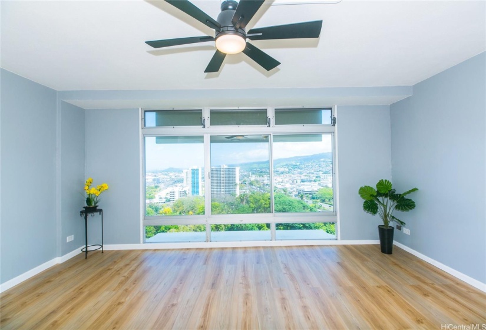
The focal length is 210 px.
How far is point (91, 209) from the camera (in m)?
3.58
